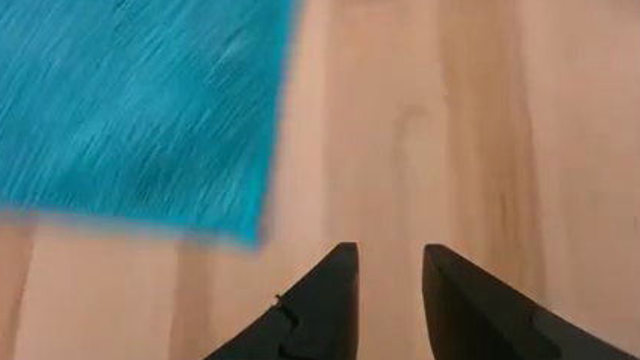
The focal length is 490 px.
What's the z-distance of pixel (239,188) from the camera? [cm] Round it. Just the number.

17

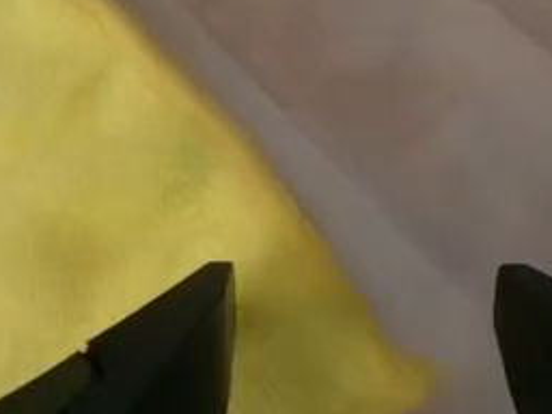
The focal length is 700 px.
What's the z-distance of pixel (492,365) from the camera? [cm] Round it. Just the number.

11

